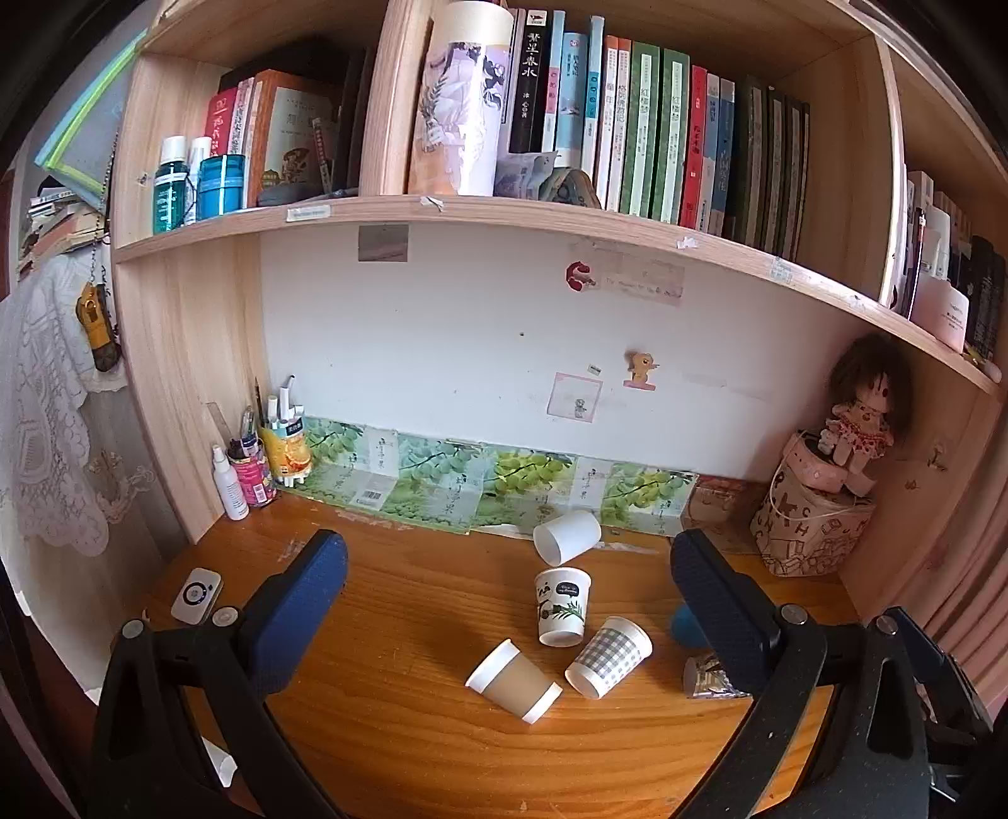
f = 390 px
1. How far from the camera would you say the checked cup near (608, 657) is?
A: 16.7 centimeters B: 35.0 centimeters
B
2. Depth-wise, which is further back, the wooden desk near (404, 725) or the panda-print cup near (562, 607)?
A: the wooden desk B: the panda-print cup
B
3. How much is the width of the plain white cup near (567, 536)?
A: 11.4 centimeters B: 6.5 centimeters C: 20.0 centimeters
B
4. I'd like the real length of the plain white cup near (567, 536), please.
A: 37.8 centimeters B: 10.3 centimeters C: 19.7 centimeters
B
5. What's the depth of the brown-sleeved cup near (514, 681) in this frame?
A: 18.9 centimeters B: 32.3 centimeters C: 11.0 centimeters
B
